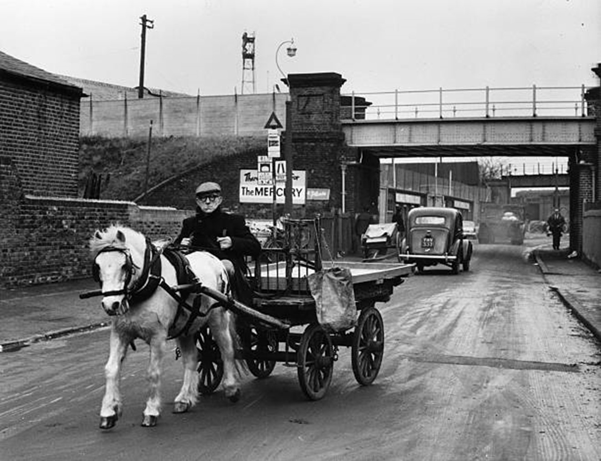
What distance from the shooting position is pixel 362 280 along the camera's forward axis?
8188 mm

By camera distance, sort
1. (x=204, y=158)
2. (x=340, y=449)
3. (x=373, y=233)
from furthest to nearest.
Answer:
(x=204, y=158) > (x=373, y=233) > (x=340, y=449)

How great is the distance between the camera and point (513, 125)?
34719 mm

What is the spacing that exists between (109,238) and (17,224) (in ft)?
38.4

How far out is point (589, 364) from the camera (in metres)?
10.0

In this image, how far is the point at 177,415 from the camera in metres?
7.00

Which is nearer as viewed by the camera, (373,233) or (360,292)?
(360,292)

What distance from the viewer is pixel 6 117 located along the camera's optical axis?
19.3 m

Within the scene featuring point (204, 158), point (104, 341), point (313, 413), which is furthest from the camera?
point (204, 158)

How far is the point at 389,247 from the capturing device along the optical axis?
109 feet

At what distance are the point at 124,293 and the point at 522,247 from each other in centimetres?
4612

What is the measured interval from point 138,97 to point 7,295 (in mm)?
40215

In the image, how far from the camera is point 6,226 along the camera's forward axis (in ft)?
54.6

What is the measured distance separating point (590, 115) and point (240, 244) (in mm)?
30224

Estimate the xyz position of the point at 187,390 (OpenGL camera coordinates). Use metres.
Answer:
(-1.00, -1.42, -7.11)

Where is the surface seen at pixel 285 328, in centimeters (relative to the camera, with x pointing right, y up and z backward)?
(-14, -90, -740)

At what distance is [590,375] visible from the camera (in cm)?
930

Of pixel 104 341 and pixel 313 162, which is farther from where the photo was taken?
pixel 313 162

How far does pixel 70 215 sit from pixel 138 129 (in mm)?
32630

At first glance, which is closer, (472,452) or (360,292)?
(472,452)

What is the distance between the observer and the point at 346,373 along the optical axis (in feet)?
30.2

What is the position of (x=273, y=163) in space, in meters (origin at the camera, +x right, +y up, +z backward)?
(-0.68, 1.72, -20.50)

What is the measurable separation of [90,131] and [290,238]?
46.1 meters
